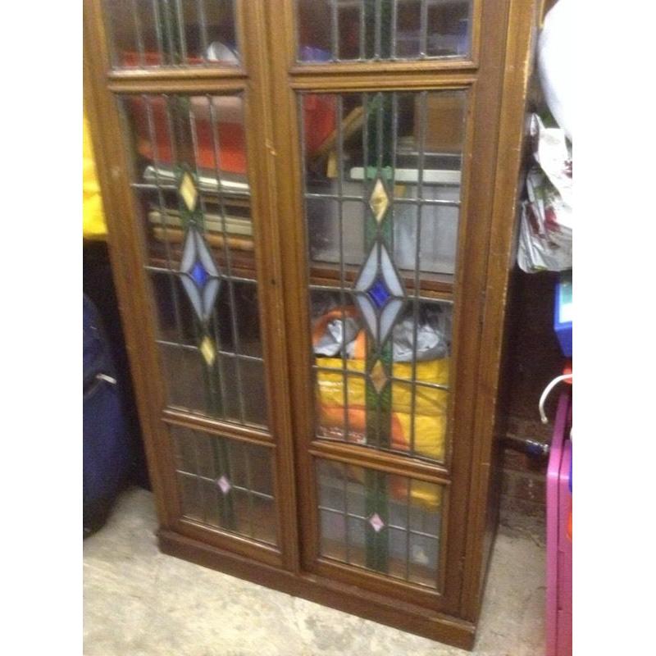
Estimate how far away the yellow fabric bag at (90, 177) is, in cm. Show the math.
Edge pixels: (86, 114), (86, 240)
Actual size ≈ 27.5 cm
Apparent size = 240 - 114 = 126 px
Focal length ≈ 590 px
Distance from the camera = focal length * actual size / apparent size = 590 * 27.5 / 126 = 128.8 cm
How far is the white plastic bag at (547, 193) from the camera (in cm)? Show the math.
Edge pixels: (536, 113), (532, 273)
Actual size ≈ 29.3 cm
Apparent size = sqrt((536 - 532)^2 + (273 - 113)^2) = 160 px
Distance from the camera = focal length * actual size / apparent size = 590 * 29.3 / 160 = 108.0 cm
